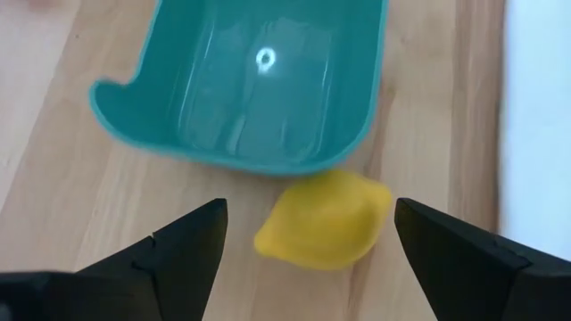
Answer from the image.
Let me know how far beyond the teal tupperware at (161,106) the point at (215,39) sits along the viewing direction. I'd say 27 millimetres.
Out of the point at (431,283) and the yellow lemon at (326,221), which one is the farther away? My answer is the yellow lemon at (326,221).
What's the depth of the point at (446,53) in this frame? About 173 millimetres from the camera.
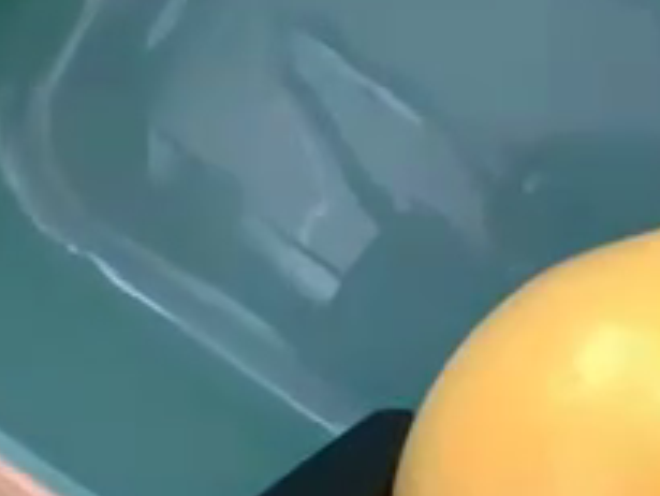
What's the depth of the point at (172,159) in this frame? About 140 millimetres from the camera.
